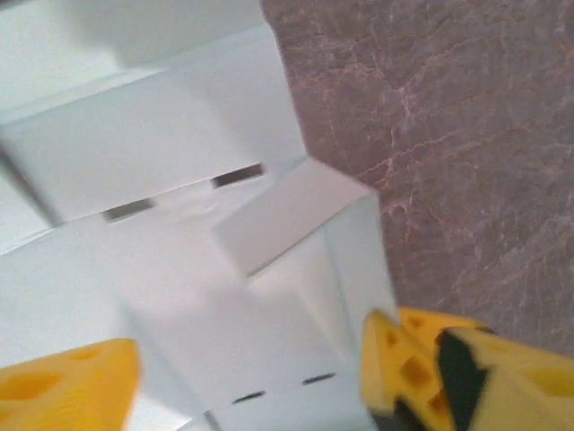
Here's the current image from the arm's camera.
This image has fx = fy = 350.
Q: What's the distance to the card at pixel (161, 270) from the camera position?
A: 192 mm.
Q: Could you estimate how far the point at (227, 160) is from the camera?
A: 190 mm.
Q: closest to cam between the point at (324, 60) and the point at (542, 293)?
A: The point at (324, 60).
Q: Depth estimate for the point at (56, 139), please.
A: 165 mm.
